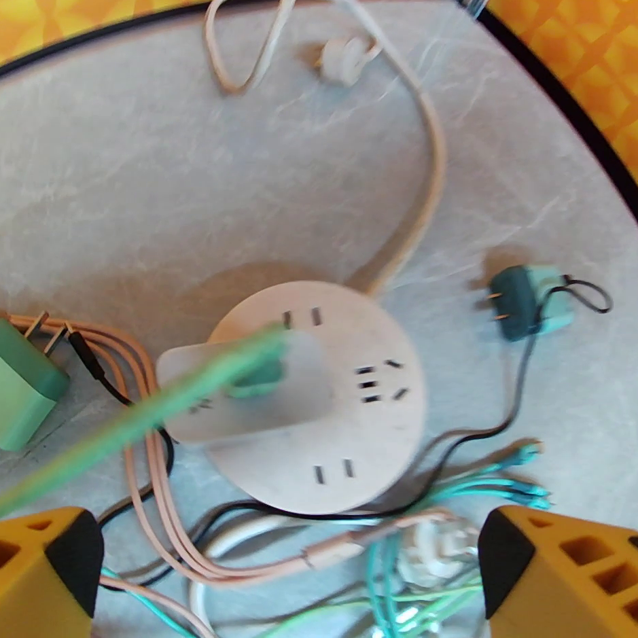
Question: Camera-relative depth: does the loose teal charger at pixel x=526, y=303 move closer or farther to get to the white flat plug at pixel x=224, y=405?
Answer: closer

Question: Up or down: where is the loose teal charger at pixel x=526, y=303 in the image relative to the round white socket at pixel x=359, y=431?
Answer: up

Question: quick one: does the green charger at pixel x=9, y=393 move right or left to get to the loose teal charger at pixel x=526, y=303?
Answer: right

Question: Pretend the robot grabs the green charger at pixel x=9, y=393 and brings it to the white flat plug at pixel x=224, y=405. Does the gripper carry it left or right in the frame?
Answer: right

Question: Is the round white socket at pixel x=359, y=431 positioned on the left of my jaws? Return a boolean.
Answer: false

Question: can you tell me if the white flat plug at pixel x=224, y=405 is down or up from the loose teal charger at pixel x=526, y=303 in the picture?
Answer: down

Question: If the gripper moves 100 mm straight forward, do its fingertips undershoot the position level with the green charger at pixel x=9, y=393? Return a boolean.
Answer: false

